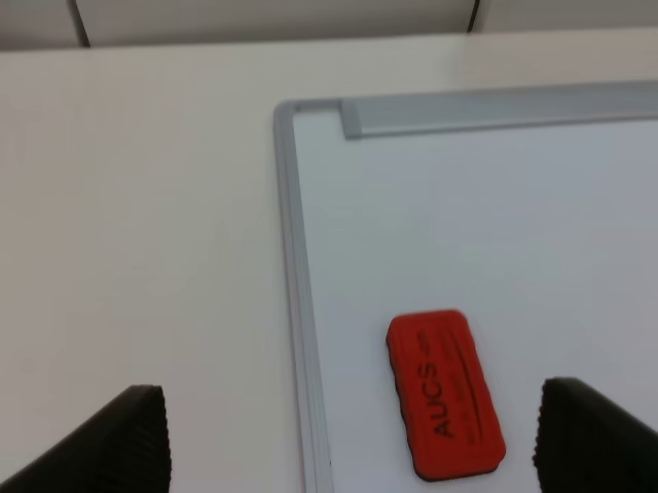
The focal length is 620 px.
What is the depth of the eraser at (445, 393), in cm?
41.3
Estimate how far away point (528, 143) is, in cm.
56.2
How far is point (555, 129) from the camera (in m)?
0.572
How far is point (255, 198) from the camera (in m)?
0.518
